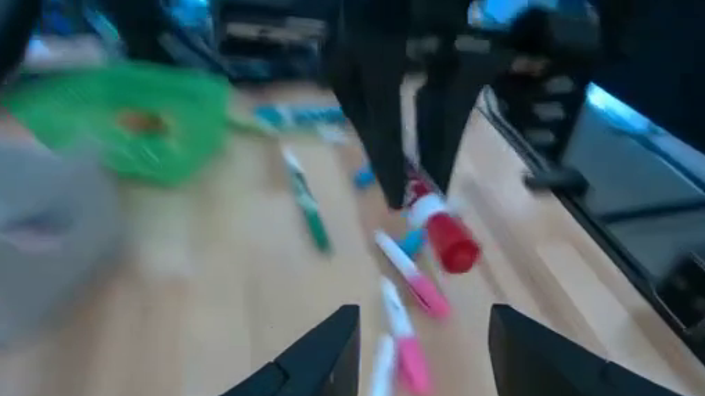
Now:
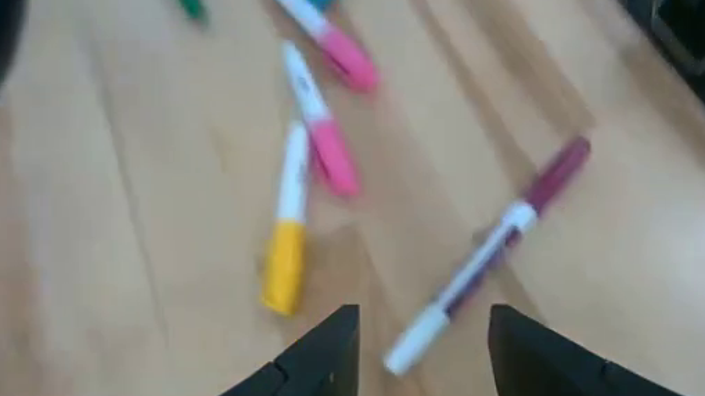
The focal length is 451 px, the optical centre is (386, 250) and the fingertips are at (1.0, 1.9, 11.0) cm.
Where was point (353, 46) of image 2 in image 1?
[434, 287]
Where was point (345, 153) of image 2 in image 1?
[423, 363]
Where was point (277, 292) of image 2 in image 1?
out of view
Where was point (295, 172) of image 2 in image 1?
[384, 371]
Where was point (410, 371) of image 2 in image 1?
out of view
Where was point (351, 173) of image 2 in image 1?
[426, 380]
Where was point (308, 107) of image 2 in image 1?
[397, 325]
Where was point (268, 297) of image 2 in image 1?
out of view
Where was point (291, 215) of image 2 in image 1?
out of view
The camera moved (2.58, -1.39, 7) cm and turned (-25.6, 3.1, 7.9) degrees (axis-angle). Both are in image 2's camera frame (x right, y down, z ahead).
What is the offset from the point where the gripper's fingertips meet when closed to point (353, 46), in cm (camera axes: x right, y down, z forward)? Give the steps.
Match in image 1: (434, 287)
Lens distortion: small
With the camera's turn undone = (434, 287) rotated by (25.6, -3.1, -7.9) degrees = (402, 73)
Disparity in x = 402 - 353 = 49 px
Pixels from centre = 402 - 386 = 16 px
Depth = (focal length · move right - pixels from centre · move ahead) / disparity = (451 · 2.58 - 16 · 7) / 49 = (1163.58 - 112) / 49 = 1051.58 / 49 = 21.5 cm
Right of the camera = (x - centre x) · depth / focal length = (353 - 386) · 21.5 / 451 = -1.6 cm
Down from the camera = (y - centre y) · depth / focal length = (46 - 250) · 21.5 / 451 = -9.7 cm
From the fingertips = (right, down, depth) - fingertips = (-1.6, -9.7, 21.5) - (1.0, 1.9, 11.0) = (-2.6, -11.6, 10.5) cm
Between the fingers? no
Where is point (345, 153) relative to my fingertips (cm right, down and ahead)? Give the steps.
Match in image 1: (423, 363)
Lens distortion: small
With the camera's turn undone = (423, 363) rotated by (25.6, -3.1, -7.9) degrees = (399, 154)
Disparity in x = 399 - 345 = 54 px
Pixels from centre = 399 - 386 = 13 px
Depth = (focal length · move right - pixels from centre · move ahead) / disparity = (451 · 2.58 - 13 · 7) / 54 = (1163.58 - 91) / 54 = 1072.58 / 54 = 19.9 cm
Right of the camera = (x - centre x) · depth / focal length = (345 - 386) · 19.9 / 451 = -1.8 cm
Down from the camera = (y - centre y) · depth / focal length = (153 - 250) · 19.9 / 451 = -4.3 cm
From the fingertips = (right, down, depth) - fingertips = (-1.8, -4.3, 19.9) - (1.0, 1.9, 11.0) = (-2.8, -6.2, 8.9) cm
Between the fingers? no
